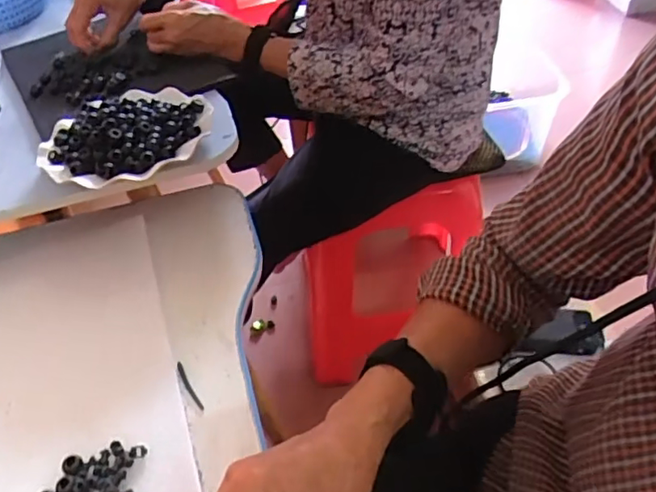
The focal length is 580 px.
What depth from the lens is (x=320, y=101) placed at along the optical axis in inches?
31.19

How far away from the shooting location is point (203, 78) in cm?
77.7

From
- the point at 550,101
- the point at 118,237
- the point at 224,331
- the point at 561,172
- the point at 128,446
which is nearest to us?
the point at 561,172

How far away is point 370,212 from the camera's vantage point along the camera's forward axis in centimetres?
87.9

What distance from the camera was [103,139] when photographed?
582mm

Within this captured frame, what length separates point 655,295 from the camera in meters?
0.278

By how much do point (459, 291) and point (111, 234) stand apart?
1.310ft

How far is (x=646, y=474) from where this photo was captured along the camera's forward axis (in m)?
0.363

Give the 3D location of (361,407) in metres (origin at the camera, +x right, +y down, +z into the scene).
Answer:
(0.021, 0.101, 0.362)

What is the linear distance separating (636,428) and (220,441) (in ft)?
0.964

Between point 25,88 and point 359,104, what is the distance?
45.5 centimetres

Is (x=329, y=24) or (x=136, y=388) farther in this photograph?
(x=329, y=24)

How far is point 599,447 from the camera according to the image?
1.297ft

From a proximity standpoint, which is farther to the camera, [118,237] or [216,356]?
[118,237]

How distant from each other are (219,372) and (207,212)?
0.216 m

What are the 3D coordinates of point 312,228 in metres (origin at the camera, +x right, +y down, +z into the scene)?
(-0.024, -0.027, 0.867)

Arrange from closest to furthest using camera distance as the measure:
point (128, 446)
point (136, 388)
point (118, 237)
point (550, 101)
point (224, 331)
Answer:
point (128, 446), point (136, 388), point (224, 331), point (118, 237), point (550, 101)

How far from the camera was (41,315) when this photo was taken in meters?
0.558

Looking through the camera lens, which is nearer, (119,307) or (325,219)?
(119,307)

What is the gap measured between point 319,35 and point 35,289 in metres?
0.561

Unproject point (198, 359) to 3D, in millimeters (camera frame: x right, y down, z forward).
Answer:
(-118, 103, 515)

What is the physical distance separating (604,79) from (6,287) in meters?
2.311

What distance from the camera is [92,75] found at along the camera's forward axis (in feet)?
2.511
